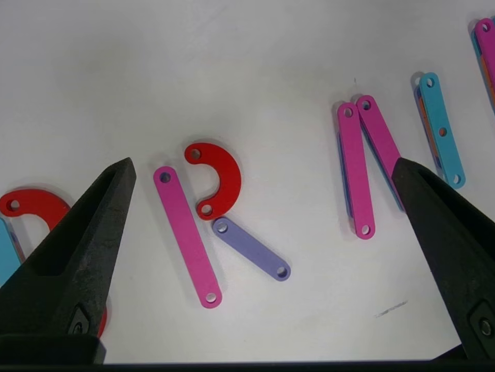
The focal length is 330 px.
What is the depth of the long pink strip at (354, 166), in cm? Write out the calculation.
True size ≈ 13.0 cm
Edge pixels: (346, 102), (365, 238)
Size in the image = √((365 − 346)² + (238 − 102)²) = 137 px
Depth = focal length × true size ÷ size in the image = 330 × 13.0 ÷ 137 = 31.3 cm
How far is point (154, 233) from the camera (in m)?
0.292
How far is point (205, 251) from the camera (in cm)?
30.1
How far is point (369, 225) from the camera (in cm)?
31.8
